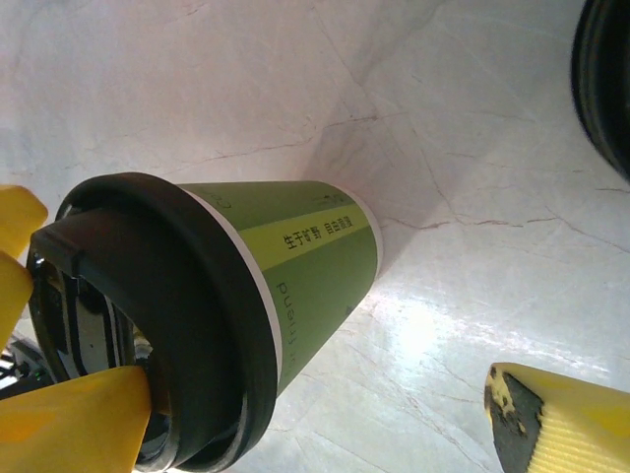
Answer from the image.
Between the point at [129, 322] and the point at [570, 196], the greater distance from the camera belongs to the point at [570, 196].
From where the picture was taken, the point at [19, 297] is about 10.4 cm away.
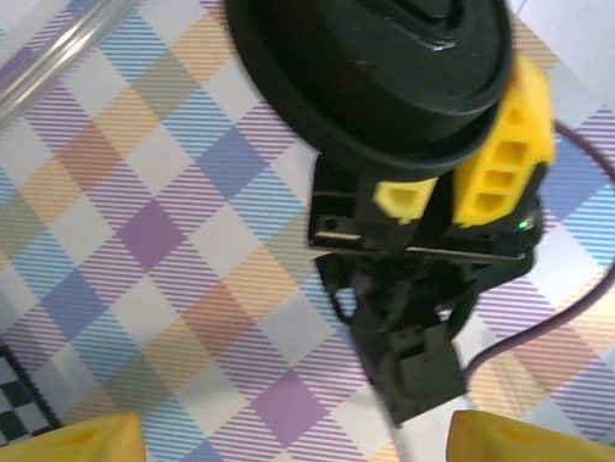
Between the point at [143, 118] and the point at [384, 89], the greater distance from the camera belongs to the point at [143, 118].
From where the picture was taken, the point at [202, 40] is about 79.6 cm away.
